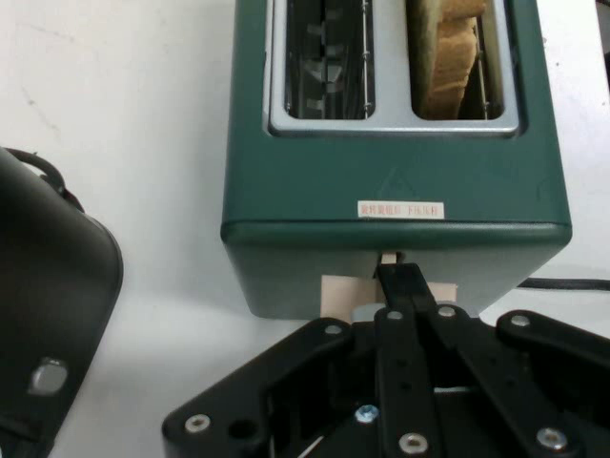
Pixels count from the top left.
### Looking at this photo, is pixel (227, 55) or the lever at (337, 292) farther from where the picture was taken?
Pixel (227, 55).

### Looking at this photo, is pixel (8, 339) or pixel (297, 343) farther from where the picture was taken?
Pixel (8, 339).

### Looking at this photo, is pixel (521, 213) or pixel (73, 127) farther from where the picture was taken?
Pixel (73, 127).

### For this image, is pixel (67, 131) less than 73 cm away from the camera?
Yes.

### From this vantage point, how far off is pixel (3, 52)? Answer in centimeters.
Roughly 41.9 cm.

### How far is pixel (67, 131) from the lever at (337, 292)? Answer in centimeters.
Roughly 27.2 cm.

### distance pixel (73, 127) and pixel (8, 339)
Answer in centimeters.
Roughly 18.5 cm.

